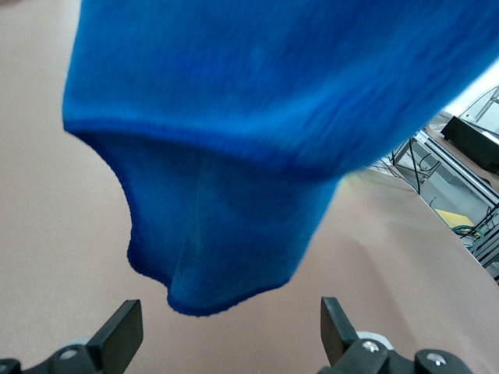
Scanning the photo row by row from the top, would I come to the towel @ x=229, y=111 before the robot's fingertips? Yes.
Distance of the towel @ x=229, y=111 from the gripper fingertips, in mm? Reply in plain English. From the end effector fingertips to the towel @ x=229, y=111 it is 103 millimetres.
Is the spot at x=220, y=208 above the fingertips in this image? Yes.
